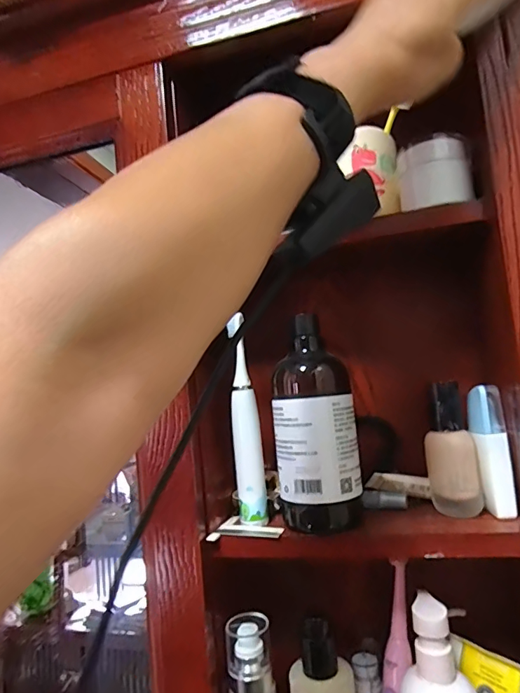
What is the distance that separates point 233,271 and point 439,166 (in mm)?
245

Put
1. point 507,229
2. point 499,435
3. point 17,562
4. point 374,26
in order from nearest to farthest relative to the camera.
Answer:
1. point 17,562
2. point 374,26
3. point 507,229
4. point 499,435

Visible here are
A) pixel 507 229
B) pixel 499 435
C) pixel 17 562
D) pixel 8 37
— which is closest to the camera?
pixel 17 562

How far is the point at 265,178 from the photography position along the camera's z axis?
19.5 centimetres

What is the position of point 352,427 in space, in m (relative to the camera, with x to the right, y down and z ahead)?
(0.076, 0.067, 0.367)

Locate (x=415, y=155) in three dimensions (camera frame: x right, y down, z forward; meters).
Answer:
(0.126, -0.155, 0.358)

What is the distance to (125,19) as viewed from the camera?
1.355ft

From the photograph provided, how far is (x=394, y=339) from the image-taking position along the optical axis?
451mm

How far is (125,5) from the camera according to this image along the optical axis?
1.314ft

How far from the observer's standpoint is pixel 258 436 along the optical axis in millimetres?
394

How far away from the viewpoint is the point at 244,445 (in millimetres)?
391

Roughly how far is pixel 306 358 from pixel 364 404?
0.095 m

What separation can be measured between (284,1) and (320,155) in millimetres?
232

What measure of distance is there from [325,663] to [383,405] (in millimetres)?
221

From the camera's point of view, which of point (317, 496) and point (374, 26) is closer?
point (374, 26)

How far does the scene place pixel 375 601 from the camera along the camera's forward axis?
431 millimetres

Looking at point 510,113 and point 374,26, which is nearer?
point 374,26

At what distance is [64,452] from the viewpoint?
134mm

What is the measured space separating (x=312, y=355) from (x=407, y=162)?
0.580 ft

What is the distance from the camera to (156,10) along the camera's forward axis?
407 mm

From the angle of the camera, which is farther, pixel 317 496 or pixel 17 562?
pixel 317 496

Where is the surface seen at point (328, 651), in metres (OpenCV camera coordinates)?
(0.054, 0.243, 0.352)

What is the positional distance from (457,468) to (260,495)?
0.163 meters
